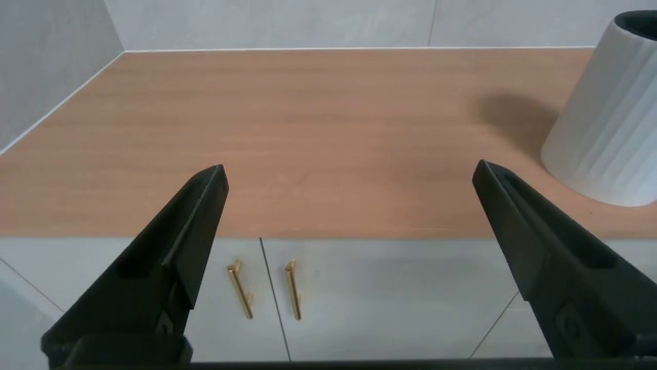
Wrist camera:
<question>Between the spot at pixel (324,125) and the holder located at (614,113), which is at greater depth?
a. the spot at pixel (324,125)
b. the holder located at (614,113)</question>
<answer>a</answer>
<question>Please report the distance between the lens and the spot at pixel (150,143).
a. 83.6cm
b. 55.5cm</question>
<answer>b</answer>
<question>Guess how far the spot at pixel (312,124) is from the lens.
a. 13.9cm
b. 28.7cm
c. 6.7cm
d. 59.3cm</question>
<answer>d</answer>
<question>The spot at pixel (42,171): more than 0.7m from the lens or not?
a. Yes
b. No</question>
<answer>b</answer>
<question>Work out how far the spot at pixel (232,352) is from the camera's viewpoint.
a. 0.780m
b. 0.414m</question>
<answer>a</answer>
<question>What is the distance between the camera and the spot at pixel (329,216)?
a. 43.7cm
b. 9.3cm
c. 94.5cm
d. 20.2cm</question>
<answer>a</answer>
